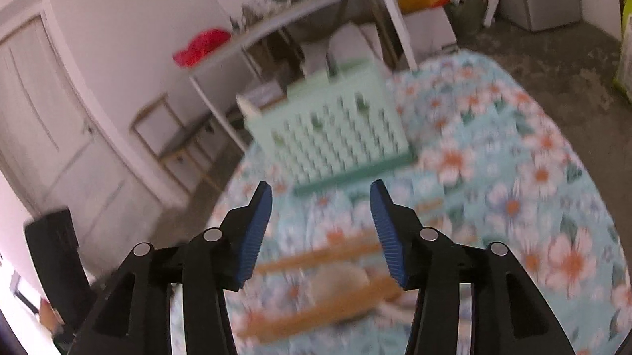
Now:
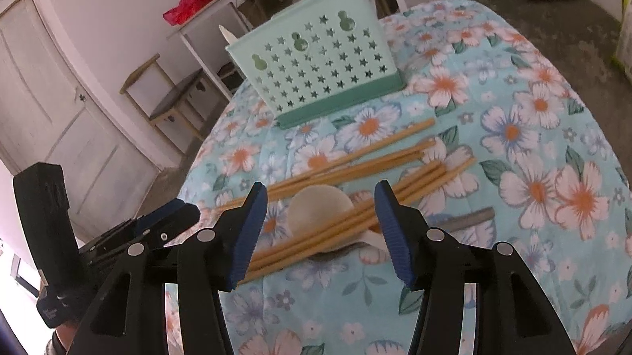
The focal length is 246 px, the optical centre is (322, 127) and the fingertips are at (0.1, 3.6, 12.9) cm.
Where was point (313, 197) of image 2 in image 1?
[333, 272]
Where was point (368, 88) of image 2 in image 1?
[381, 163]
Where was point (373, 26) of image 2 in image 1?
[387, 105]
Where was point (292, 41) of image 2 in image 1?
[309, 119]
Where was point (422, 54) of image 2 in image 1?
[432, 125]
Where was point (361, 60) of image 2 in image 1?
[375, 138]
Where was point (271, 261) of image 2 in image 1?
[295, 324]
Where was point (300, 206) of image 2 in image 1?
[321, 280]
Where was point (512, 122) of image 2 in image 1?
[513, 197]
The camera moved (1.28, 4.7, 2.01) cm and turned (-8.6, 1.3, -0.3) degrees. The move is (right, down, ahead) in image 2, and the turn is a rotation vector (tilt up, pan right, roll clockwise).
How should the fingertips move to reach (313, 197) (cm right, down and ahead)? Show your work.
In image 1: (333, 272)
Lens distortion: too large to triangulate
Depth by eye ≈ 20.6 cm
Right of the camera = (x - centre x) · depth / focal length = (313 - 322) · 20.6 / 246 = -0.8 cm
Down from the camera = (y - centre y) · depth / focal length = (197 - 127) · 20.6 / 246 = 5.9 cm
From the fingertips = (right, down, depth) - fingertips = (-0.8, 5.9, 20.6) - (0.1, 3.6, 12.9) = (-0.9, 2.3, 7.7) cm
Is that point where the fingertips would close? no
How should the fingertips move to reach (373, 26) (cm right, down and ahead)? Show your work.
In image 1: (387, 105)
Lens distortion: too large to triangulate
Depth by eye ≈ 24.0 cm
Right of the camera ≈ 5.4 cm
Down from the camera ≈ -10.7 cm
From the fingertips = (right, down, depth) - fingertips = (5.4, -10.7, 24.0) - (0.1, 3.6, 12.9) = (5.3, -14.3, 11.1) cm
Is that point where the fingertips would close? no
